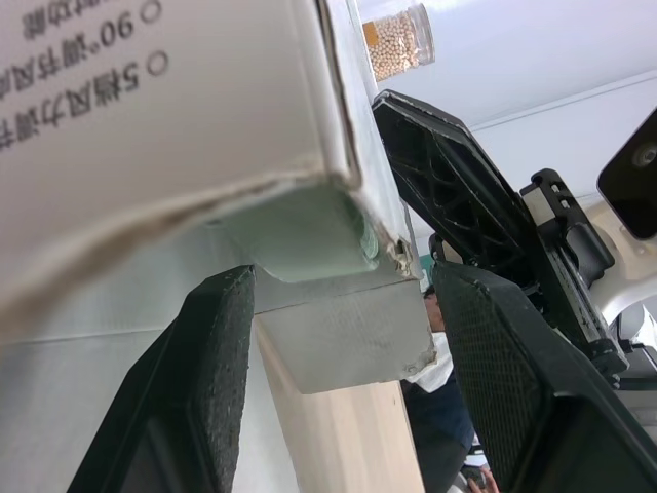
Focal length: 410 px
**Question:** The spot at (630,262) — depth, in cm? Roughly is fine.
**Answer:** 14 cm

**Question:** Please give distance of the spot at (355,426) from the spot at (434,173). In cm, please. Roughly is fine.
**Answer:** 24 cm

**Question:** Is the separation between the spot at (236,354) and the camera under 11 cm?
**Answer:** yes

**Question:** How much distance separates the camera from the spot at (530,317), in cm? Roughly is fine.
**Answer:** 7 cm

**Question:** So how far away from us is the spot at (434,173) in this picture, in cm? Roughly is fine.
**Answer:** 13 cm

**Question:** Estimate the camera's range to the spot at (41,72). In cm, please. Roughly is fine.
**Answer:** 6 cm

